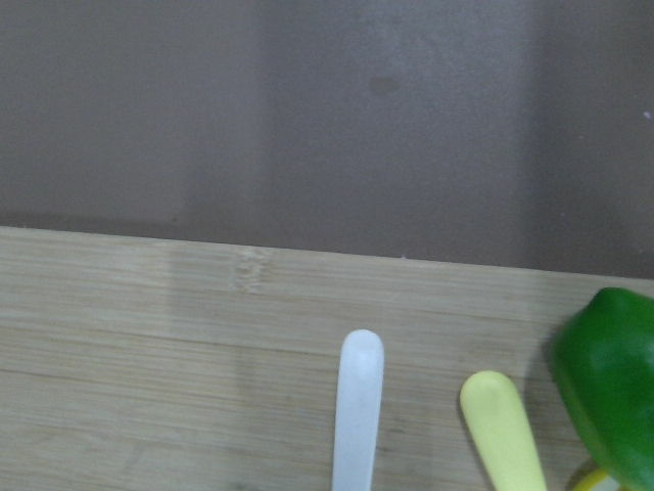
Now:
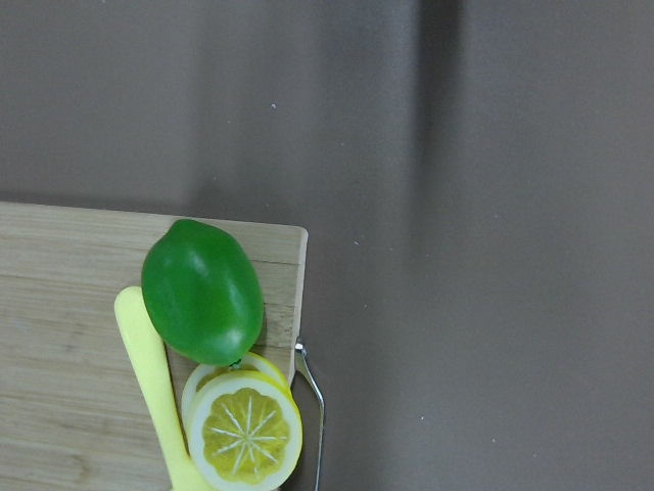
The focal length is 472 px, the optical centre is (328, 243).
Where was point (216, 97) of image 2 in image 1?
[562, 102]
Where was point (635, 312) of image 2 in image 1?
out of view
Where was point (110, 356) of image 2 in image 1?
[445, 464]
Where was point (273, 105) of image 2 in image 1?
[645, 114]
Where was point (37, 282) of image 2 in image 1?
[335, 361]
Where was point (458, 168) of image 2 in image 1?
out of view
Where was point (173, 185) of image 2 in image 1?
[502, 223]
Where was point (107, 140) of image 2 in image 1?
[405, 162]
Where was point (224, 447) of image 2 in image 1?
out of view
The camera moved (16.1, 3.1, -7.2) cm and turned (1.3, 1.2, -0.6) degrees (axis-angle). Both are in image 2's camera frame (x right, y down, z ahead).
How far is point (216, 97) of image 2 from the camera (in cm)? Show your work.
Same point in image 1: (562, 102)
Lens distortion: small
Corrected for the turn = (562, 102) rotated by (-1.3, -1.2, 0.6) degrees = (550, 117)
Shift in x = 550 − 216 = 334 px
Pixels from centre = 550 − 328 = 222 px
Depth = (focal length × move right − pixels from centre × move ahead) ÷ shift = (472 × 16.1 − 222 × (-7.2)) ÷ 334 = (7599.2 − (-1598.4)) ÷ 334 = 9197.6 ÷ 334 = 27.5 cm
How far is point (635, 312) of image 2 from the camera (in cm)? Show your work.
Same point in image 1: out of view, so can't triangulate
Depth ≈ 24.9 cm
